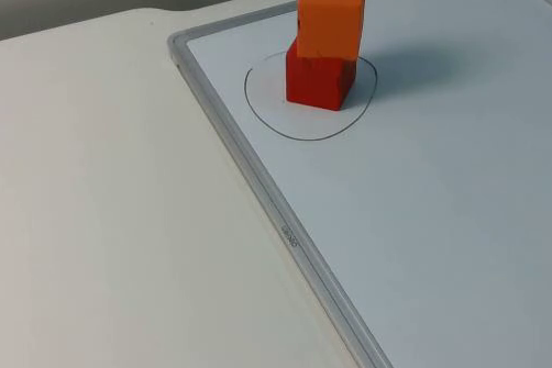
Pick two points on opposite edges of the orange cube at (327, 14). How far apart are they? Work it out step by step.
True size ≈ 5.0 cm
Opposite edges: (298, 13), (362, 17)
Apparent size = sqrt((362 - 298)^2 + (17 - 13)^2) = 64 px
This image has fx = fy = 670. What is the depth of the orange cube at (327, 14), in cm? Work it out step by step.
Distance = focal length * true size / apparent size = 670 * 5.0 / 64 = 52.3 cm
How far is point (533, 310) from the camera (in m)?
0.455
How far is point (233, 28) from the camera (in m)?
0.696
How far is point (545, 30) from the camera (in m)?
0.672
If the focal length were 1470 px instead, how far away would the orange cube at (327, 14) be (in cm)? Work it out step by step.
Distance = focal length * true size / apparent size = 1470 * 5.0 / 64 = 114.8 cm
